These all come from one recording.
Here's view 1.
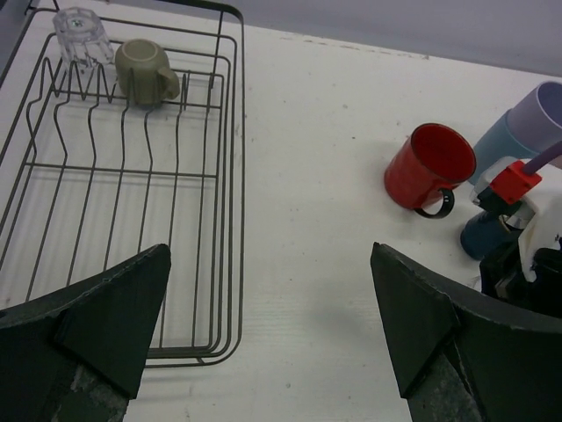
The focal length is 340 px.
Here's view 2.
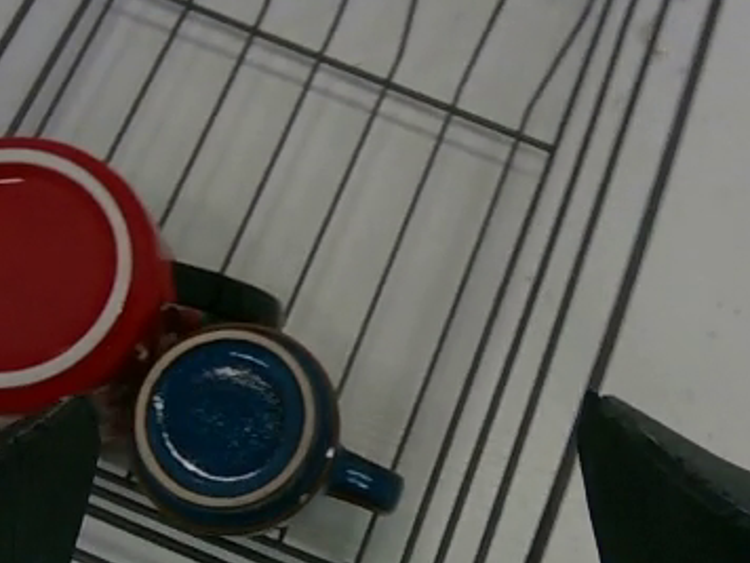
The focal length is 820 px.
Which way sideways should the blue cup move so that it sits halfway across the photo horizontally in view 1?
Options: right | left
left

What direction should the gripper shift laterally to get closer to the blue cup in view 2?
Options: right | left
left

